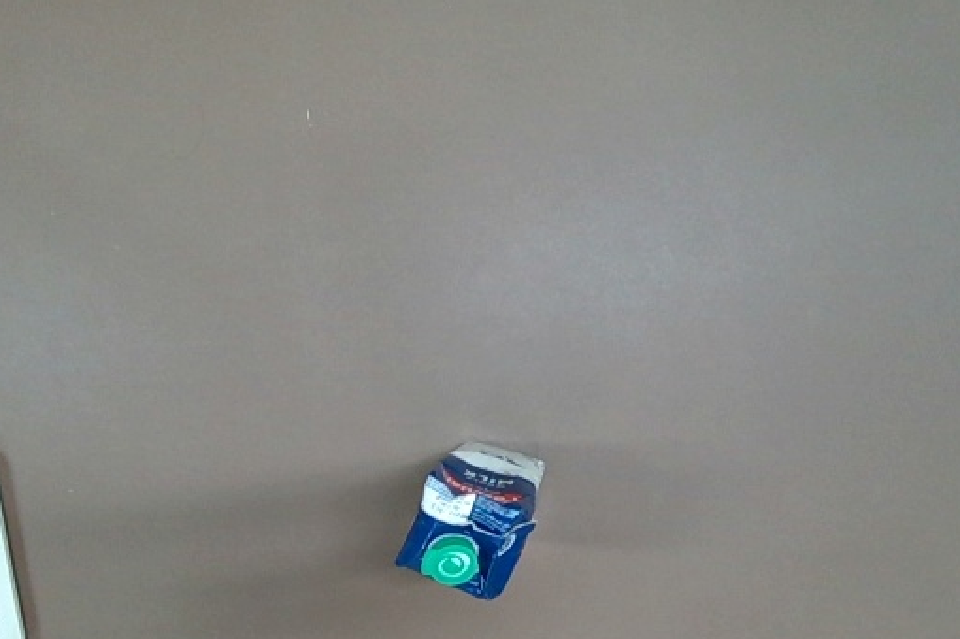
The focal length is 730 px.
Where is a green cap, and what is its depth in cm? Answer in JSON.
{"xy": [449, 560], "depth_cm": 44.8}
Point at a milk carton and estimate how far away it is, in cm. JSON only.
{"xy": [470, 530], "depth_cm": 44.9}
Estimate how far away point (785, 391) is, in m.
0.632
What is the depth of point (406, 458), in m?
0.649
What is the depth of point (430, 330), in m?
0.637
